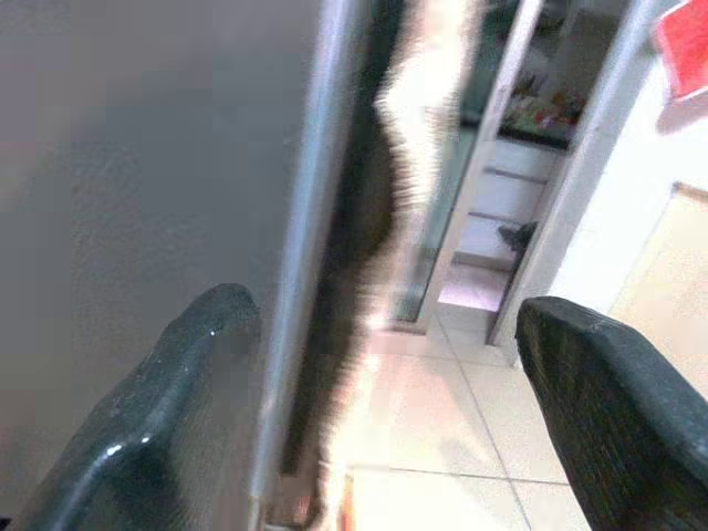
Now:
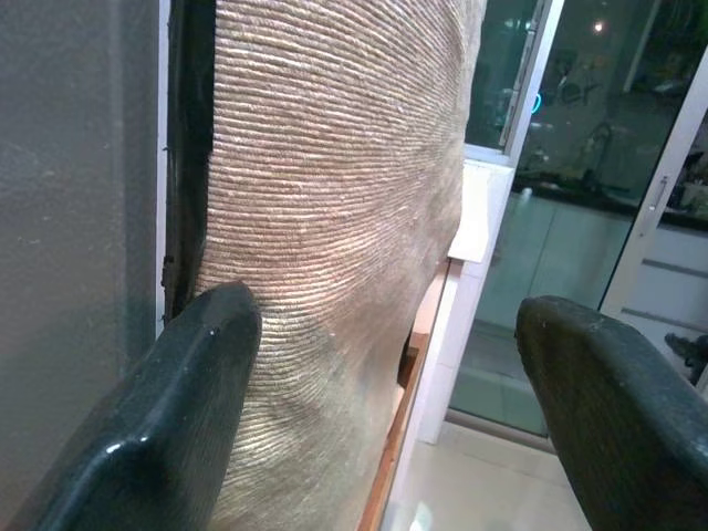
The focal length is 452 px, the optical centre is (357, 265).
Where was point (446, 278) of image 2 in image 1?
hidden
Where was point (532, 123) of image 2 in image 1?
hidden
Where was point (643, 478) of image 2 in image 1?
on the gripper
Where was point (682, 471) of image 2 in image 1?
on the gripper
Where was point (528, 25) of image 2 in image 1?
out of view
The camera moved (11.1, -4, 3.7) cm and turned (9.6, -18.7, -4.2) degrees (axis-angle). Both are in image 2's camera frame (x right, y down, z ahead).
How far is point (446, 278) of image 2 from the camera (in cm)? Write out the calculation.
Match in image 1: hidden, so can't triangulate
Depth ~ 71.8 cm
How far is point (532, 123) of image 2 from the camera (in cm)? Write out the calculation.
Match in image 1: hidden, so can't triangulate
Depth ~ 108.9 cm
